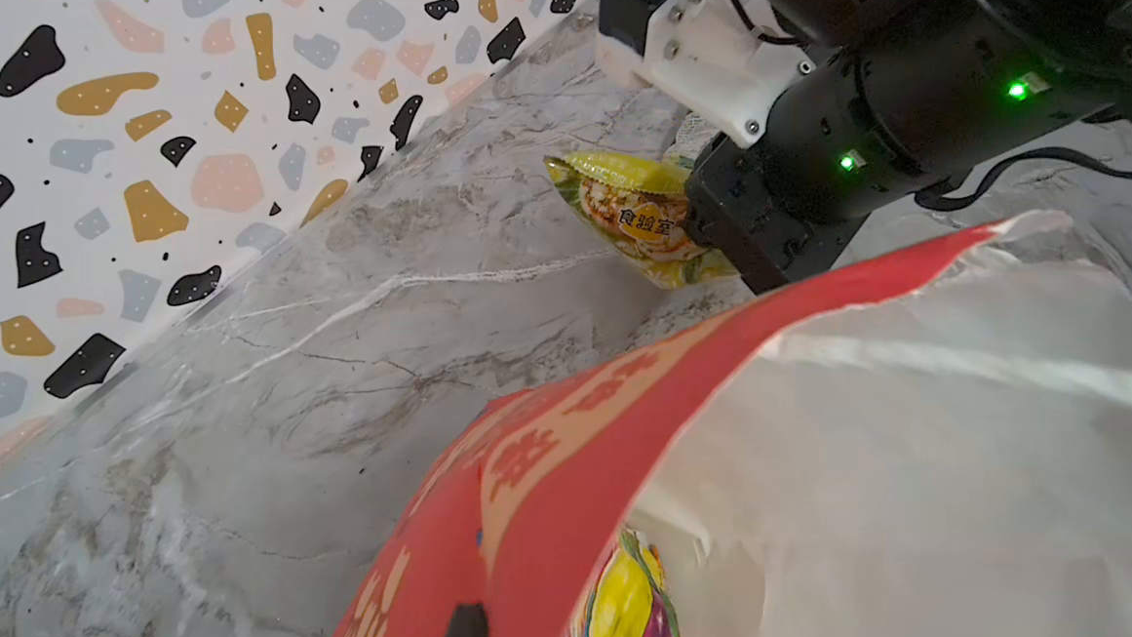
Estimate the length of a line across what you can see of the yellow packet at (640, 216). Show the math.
True size ≈ 5.6 cm
Edges: (614, 246), (685, 166)
Apparent size = sqrt((685 - 614)^2 + (246 - 166)^2) = 107 px
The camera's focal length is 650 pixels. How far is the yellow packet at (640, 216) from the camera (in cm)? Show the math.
Distance from the camera = focal length * true size / apparent size = 650 * 5.6 / 107 = 34.0 cm
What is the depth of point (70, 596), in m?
0.39
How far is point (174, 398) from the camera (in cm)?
47.7
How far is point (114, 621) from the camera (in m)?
0.38
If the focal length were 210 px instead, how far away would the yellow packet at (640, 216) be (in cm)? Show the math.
Distance from the camera = focal length * true size / apparent size = 210 * 5.6 / 107 = 11.0 cm
